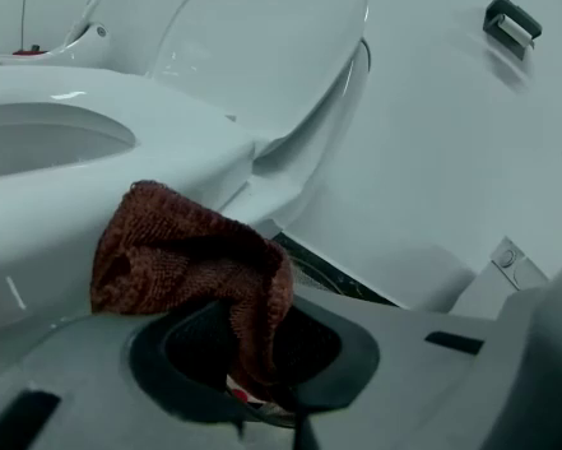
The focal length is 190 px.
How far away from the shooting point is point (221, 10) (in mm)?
190

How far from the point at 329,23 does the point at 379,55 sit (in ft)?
1.288

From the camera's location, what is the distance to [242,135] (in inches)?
5.23

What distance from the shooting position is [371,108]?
18.96 inches

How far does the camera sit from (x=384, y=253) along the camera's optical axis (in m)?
0.640

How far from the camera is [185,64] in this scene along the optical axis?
0.222 metres

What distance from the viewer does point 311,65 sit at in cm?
18.9

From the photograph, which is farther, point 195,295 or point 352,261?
point 352,261

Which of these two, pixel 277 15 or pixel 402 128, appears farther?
pixel 402 128

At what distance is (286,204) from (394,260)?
1.970 ft

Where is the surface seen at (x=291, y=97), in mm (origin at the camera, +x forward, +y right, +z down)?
(201, 17, -152)

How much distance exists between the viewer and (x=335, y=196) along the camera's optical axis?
618 millimetres

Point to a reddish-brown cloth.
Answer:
[180, 253]

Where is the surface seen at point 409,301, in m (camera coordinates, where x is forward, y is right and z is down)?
(0.676, 0.485, 0.298)

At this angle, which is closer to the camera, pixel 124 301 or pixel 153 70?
pixel 124 301

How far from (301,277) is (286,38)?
2.373 ft

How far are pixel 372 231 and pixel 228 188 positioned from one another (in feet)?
1.991

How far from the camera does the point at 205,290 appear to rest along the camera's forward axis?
0.085 meters
